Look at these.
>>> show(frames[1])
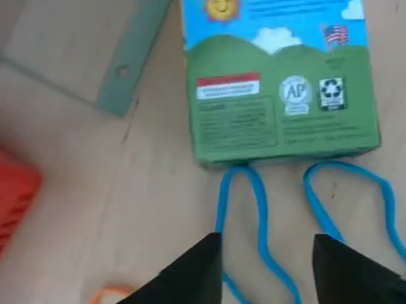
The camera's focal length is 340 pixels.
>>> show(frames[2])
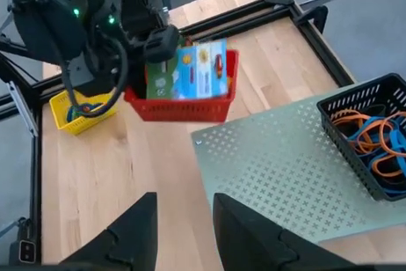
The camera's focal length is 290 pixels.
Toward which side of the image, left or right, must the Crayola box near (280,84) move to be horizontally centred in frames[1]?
Left
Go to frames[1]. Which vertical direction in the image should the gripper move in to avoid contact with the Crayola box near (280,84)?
Down
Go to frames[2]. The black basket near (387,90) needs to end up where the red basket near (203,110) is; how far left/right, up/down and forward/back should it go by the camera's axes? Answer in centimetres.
Left by 25.9 centimetres, down by 2.9 centimetres and back by 0.5 centimetres
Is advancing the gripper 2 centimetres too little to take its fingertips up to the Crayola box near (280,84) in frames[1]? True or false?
True
